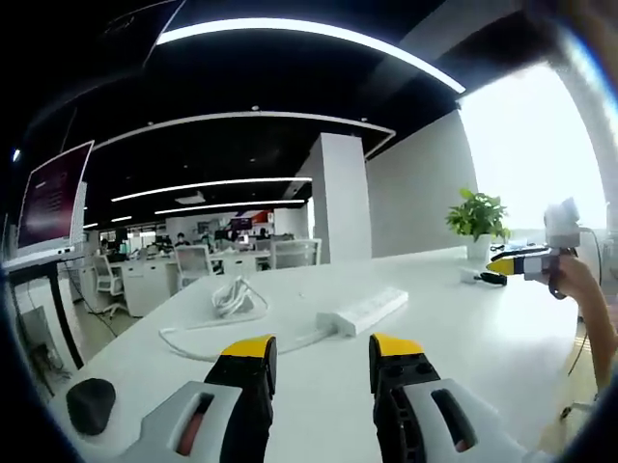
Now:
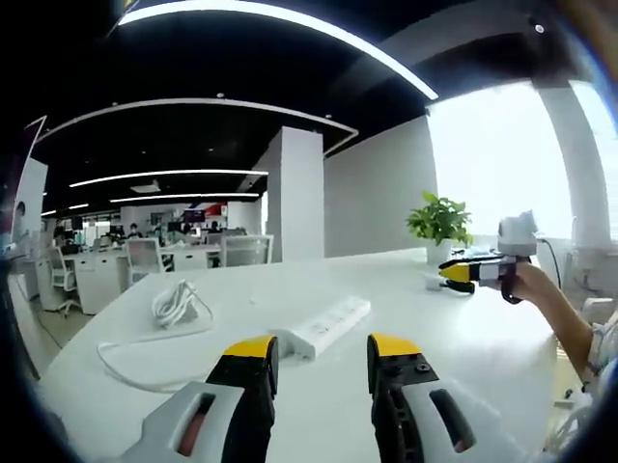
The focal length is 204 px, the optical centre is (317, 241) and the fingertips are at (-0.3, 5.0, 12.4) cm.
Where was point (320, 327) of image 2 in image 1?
[362, 311]
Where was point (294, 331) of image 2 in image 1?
[341, 313]
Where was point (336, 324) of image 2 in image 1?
[376, 309]
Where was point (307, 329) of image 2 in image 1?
[351, 312]
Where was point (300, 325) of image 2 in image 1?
[346, 309]
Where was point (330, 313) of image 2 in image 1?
[372, 301]
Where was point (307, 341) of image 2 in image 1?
[350, 322]
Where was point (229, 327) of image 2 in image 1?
[280, 315]
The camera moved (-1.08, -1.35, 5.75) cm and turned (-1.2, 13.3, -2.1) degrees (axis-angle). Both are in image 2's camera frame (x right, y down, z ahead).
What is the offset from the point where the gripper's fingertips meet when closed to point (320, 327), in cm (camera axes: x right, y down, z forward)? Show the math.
Same point in image 1: (362, 311)
Lens distortion: too large to triangulate
Depth ≈ 28.3 cm
Right of the camera ≈ 0.3 cm
Down from the camera ≈ 12.6 cm
Offset = (right, down, depth) - fingertips = (0.3, 12.6, 28.3) - (-0.3, 5.0, 12.4) = (0.6, 7.6, 15.9) cm
Would closing now pinch that exact spot? no
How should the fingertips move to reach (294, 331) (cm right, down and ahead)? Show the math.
Same point in image 1: (341, 313)
Lens distortion: too large to triangulate
Depth ≈ 26.4 cm
Right of the camera ≈ -3.2 cm
Down from the camera ≈ 12.5 cm
Offset = (right, down, depth) - fingertips = (-3.2, 12.5, 26.4) - (-0.3, 5.0, 12.4) = (-2.9, 7.5, 14.0) cm
Would closing now pinch that exact spot? no
